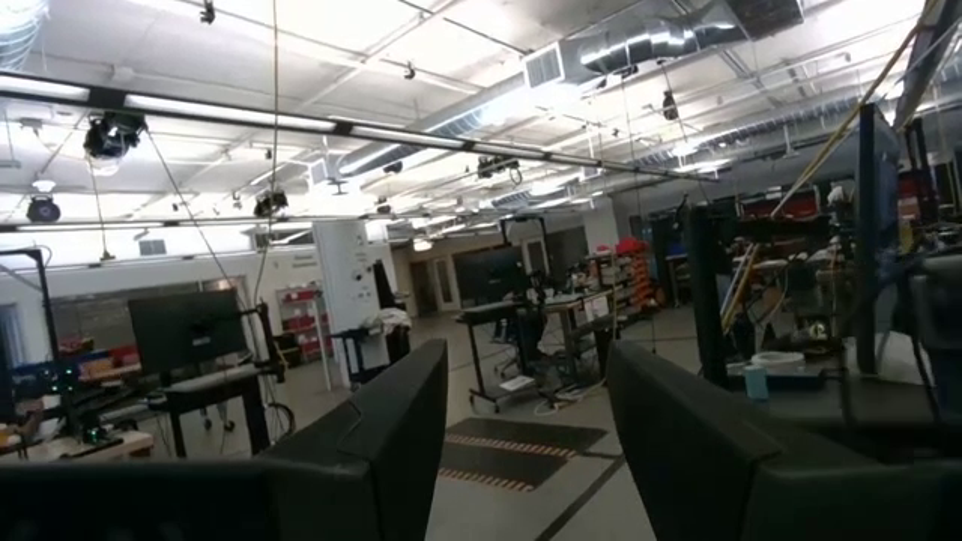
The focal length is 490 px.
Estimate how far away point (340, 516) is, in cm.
4.9
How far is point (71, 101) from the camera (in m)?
2.01
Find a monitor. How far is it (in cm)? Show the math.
Pixel: (188, 325)
Edge pixels: (136, 339), (240, 317)
Size in pixels = √((240 - 136)² + (339 - 317)²) = 106 px
True size ≈ 57.8 cm
Depth = focal length · true size / size in pixels = 490 · 57.8 / 106 = 267.2 cm
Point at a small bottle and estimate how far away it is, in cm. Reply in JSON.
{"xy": [756, 376], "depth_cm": 97.1}
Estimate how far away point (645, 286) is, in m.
5.40
